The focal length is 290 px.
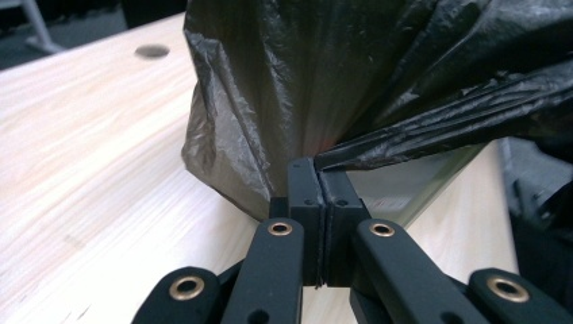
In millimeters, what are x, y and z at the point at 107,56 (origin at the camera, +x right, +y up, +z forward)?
(-265, 157, 431)

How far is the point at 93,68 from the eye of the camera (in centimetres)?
40.1

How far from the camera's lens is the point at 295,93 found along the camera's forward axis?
12.8 centimetres

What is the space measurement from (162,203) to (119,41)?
35.7 centimetres

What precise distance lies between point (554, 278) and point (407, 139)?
1.294 feet

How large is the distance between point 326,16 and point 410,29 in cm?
3.7

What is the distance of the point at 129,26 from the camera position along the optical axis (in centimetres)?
144.7

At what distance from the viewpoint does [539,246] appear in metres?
0.38

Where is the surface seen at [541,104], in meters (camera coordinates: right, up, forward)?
(0.073, 0.017, 0.084)

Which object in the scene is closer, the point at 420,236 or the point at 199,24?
the point at 199,24

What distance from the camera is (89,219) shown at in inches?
9.17

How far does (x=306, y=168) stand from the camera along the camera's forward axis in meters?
0.10

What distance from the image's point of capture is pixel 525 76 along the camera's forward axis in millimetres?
96

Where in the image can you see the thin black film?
(323, 101)

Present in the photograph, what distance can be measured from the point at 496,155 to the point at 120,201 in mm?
437

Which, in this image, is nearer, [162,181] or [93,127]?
[162,181]

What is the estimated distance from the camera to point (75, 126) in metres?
0.31

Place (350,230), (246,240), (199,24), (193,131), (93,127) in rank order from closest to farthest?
(350,230) < (199,24) < (193,131) < (246,240) < (93,127)
